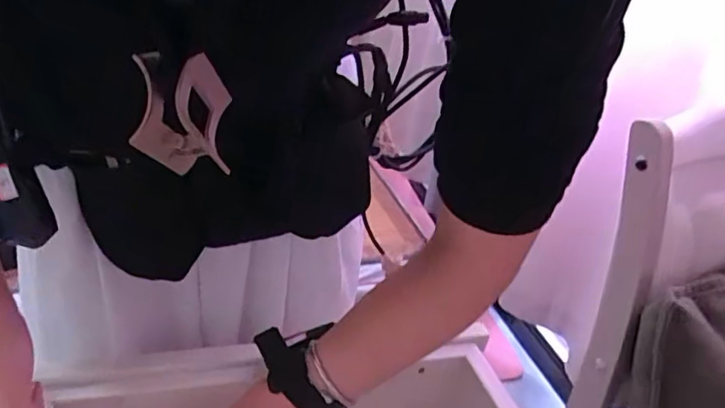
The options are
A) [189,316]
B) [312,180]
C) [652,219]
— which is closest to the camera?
[312,180]

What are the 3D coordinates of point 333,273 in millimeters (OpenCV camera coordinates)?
(-31, 70, 553)

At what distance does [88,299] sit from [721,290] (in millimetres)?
692

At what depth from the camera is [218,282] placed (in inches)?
20.54

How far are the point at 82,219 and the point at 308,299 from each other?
0.222 m

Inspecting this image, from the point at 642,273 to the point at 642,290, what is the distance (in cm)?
2.2

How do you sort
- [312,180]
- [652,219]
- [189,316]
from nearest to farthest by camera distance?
1. [312,180]
2. [189,316]
3. [652,219]

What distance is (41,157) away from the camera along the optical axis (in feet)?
1.298

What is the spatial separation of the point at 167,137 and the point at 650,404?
2.039 feet

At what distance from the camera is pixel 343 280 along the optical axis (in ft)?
1.844

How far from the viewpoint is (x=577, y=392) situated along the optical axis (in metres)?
0.743

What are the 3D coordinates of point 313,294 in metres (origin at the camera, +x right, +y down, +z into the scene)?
(-0.051, 0.091, 0.550)

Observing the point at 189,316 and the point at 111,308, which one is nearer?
the point at 111,308

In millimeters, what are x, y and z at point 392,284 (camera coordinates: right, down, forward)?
(19, 58, 401)

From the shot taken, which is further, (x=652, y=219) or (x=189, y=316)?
(x=652, y=219)

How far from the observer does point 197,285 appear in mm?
521

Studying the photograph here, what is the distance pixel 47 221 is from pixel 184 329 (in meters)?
0.219

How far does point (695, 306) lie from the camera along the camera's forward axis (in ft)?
2.186

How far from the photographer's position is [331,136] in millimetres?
473

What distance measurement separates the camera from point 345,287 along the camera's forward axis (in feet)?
1.861

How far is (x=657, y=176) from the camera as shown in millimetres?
656

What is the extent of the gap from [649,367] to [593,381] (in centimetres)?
8.0
